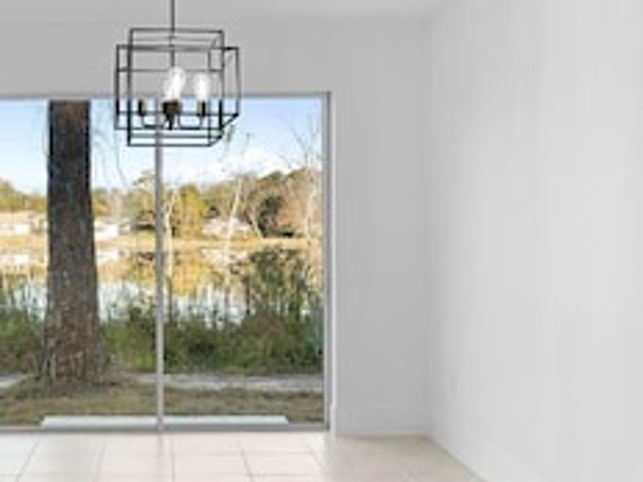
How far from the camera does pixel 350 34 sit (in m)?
6.65

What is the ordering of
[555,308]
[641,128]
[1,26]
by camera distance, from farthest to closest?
[1,26] > [555,308] > [641,128]

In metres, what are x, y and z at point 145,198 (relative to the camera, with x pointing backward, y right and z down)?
(-6.65, -1.20, -0.29)

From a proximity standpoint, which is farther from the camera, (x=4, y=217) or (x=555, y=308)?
(x=4, y=217)

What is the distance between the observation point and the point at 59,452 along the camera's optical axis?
589 centimetres

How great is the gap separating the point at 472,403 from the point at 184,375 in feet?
6.43

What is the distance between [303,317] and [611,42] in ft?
10.8

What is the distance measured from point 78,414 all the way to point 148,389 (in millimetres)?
508

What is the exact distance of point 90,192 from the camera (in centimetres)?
660

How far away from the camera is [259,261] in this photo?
6805 mm

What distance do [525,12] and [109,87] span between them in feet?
9.04

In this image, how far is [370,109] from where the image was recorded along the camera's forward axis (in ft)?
21.9

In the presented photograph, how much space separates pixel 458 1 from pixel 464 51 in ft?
1.03

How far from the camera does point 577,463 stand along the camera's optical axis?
14.5 feet

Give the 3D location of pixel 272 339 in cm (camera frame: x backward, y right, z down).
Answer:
(-682, -34, 67)

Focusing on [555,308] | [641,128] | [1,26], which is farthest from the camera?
[1,26]

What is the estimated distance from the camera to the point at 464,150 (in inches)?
233

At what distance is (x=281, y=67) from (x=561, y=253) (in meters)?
2.67

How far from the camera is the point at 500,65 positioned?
532 cm

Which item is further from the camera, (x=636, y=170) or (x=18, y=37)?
(x=18, y=37)

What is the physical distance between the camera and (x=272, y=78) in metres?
6.59

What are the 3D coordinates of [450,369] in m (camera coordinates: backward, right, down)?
(-6.26, 0.75, 0.78)

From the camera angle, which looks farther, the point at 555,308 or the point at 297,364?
the point at 297,364
